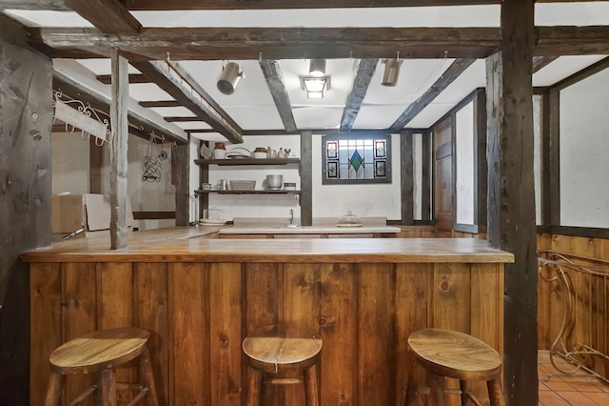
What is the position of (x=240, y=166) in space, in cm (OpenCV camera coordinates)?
(-96, -55, 451)

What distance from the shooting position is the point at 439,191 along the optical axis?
402 centimetres

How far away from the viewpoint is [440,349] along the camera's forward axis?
3.83 ft

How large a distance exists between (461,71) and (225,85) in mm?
1799

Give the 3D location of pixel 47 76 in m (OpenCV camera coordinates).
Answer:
(-1.40, -0.69, 1.64)

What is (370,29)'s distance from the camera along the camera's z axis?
5.19 feet

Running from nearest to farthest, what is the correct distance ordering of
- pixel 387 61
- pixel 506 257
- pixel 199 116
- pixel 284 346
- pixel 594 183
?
1. pixel 284 346
2. pixel 506 257
3. pixel 387 61
4. pixel 594 183
5. pixel 199 116

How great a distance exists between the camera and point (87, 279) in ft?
4.83

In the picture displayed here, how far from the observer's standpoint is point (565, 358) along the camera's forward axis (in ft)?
8.09

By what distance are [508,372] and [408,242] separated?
78 centimetres

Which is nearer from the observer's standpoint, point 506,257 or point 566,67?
point 506,257

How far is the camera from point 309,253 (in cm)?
143

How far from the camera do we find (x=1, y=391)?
4.68 feet

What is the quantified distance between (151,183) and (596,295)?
513 cm

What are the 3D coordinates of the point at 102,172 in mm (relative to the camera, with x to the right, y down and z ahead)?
(-2971, -440, 4426)

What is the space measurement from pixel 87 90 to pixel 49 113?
84cm

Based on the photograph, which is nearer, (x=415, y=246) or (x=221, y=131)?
(x=415, y=246)

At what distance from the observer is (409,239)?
2045 mm

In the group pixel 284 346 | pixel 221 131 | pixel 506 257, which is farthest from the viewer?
pixel 221 131

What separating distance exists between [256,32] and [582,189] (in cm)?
282

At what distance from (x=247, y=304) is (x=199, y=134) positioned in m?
3.39

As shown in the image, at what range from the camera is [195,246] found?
5.45 feet
